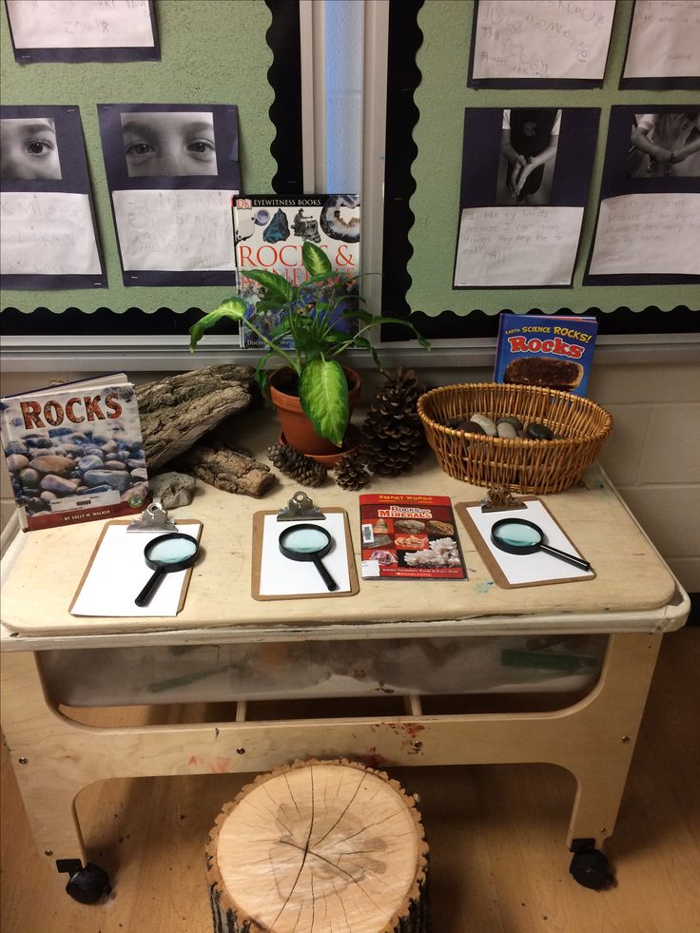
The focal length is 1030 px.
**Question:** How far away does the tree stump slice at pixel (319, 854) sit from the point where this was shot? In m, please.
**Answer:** approx. 1.46 m

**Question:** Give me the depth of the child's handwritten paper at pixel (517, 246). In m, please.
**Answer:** approx. 1.83 m

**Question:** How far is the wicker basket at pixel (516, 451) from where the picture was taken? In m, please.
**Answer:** approx. 1.70 m

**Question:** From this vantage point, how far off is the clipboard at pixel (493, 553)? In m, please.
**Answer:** approx. 1.60 m

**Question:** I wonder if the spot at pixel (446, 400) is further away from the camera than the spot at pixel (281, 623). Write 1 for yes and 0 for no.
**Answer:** 1

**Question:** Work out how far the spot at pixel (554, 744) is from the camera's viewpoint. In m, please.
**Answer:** approx. 1.64 m

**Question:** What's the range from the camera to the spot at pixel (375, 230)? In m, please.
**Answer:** approx. 1.80 m

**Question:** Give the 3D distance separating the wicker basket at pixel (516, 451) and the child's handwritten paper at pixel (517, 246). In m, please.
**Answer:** approx. 0.39 m

